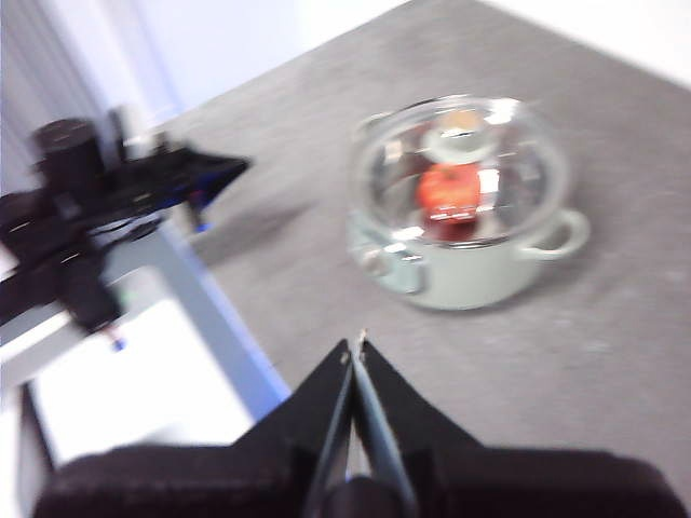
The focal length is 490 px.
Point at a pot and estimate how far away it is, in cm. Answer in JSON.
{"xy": [463, 253], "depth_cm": 48.3}
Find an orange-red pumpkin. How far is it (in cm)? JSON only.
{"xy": [448, 193], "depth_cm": 56.2}
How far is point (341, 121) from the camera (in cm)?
84.3
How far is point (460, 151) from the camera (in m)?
0.51
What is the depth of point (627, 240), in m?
0.62
